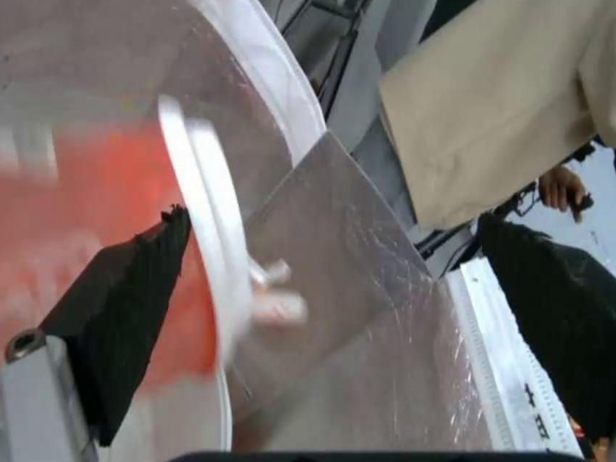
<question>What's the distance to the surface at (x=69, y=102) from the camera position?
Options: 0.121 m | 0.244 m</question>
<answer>0.244 m</answer>
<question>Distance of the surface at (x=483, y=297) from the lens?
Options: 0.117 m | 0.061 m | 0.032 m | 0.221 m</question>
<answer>0.221 m</answer>
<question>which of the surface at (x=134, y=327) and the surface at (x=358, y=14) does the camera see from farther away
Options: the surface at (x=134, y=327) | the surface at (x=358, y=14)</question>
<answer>the surface at (x=358, y=14)</answer>
